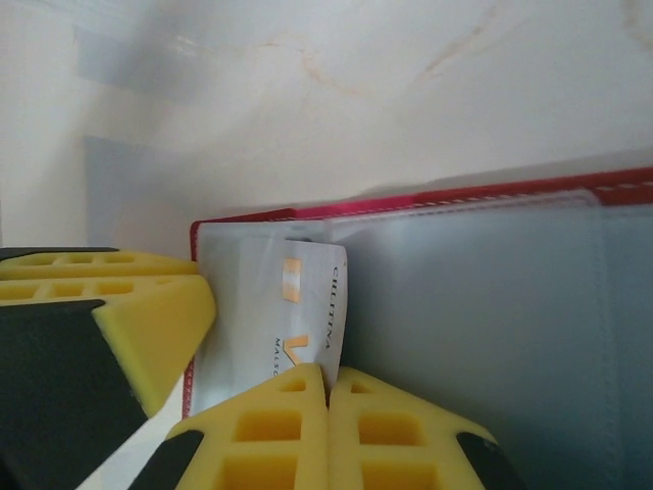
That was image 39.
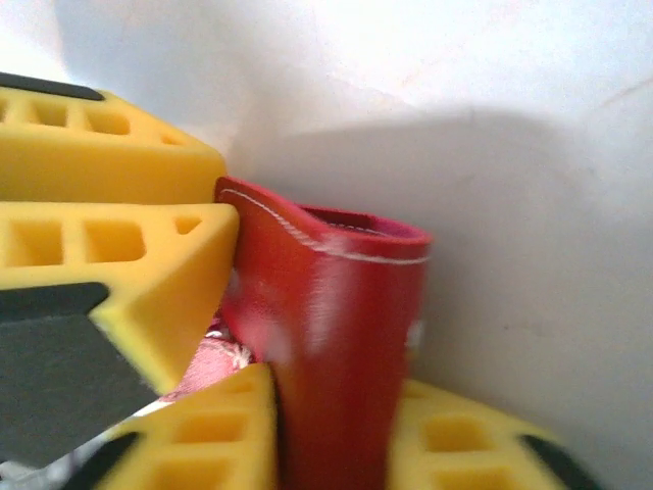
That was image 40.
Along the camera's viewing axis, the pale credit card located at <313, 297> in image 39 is 3.8 inches out.
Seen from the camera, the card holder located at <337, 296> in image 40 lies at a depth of 2.2 inches.
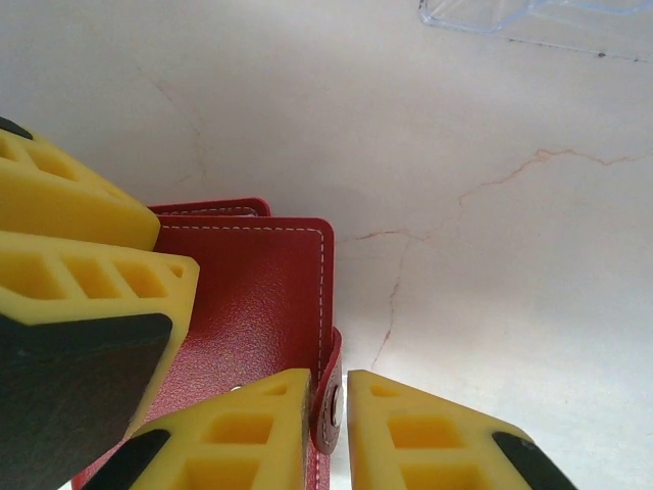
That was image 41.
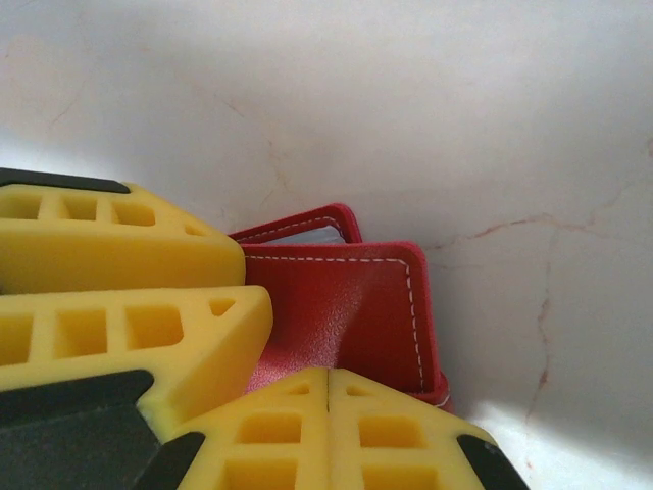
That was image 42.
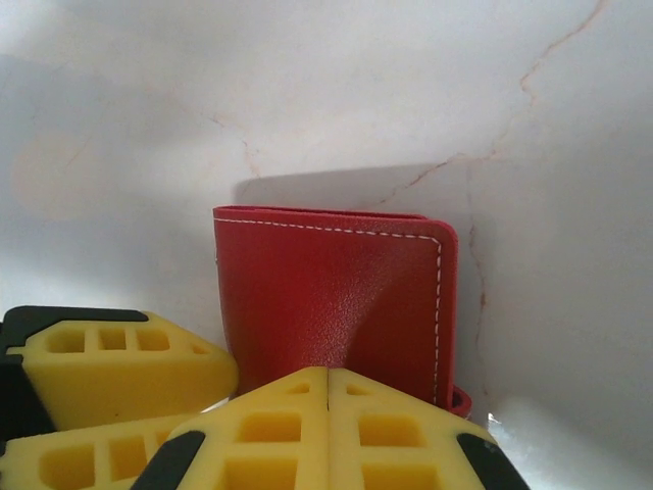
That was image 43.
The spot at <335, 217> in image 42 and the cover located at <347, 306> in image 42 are 1.0 inches apart.
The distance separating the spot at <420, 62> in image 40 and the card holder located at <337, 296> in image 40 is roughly 1.7 inches.
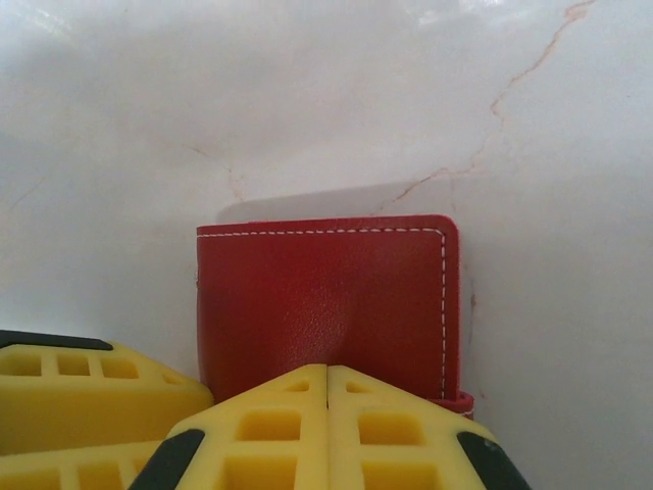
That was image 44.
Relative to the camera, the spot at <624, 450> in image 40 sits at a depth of 2.4 inches.
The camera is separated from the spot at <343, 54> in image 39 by 4.2 inches.
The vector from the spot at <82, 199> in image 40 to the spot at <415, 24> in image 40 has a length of 3.2 inches.
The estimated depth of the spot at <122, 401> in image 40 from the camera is 3.1 inches.
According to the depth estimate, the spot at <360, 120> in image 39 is 4.1 inches from the camera.
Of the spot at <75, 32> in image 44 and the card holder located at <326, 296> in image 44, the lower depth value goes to the card holder located at <326, 296> in image 44.
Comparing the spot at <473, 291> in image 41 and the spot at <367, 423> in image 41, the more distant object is the spot at <473, 291> in image 41.
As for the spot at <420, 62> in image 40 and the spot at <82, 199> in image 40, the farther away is the spot at <82, 199> in image 40.
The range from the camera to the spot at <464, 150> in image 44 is 4.2 inches.
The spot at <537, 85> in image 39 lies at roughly 2.9 inches from the camera.
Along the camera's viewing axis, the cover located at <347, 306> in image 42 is 3.6 inches out.
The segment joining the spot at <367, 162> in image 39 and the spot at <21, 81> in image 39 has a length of 19.6 inches.
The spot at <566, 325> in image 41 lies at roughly 5.3 inches from the camera.
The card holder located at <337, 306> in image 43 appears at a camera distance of 3.9 inches.
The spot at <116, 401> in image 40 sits 3.1 inches from the camera.
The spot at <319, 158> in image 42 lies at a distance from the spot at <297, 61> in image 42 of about 1.0 inches.
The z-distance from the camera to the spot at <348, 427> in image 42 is 2.6 inches.
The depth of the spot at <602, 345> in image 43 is 3.3 inches.
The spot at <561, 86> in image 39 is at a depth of 2.8 inches.
